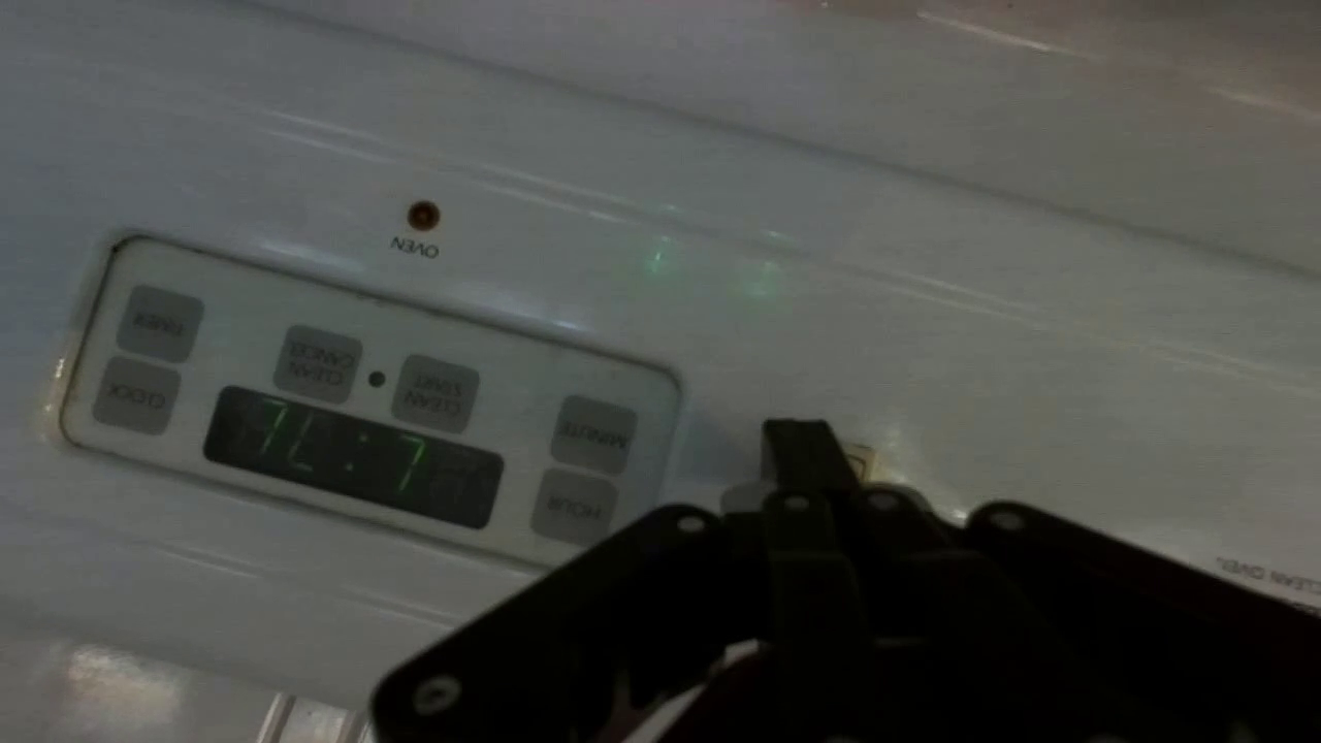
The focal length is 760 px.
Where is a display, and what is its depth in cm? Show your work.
Position in the image: (406, 471)
Endpoints: (211, 420), (495, 493)
Size in the image = √((495 − 211)² + (493 − 420)²) = 293 px
Actual size ≈ 7.1 cm
Distance = focal length × actual size ÷ size in the image = 760 × 7.1 ÷ 293 = 18.4 cm
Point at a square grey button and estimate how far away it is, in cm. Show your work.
Position in the image: (139, 385)
Endpoints: (100, 386), (172, 405)
Size in the image = √((172 − 100)² + (405 − 386)²) = 74 px
Actual size ≈ 1.8 cm
Distance = focal length × actual size ÷ size in the image = 760 × 1.8 ÷ 74 = 18.5 cm
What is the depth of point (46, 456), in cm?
18.0
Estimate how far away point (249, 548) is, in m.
0.179
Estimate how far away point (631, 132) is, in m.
0.191
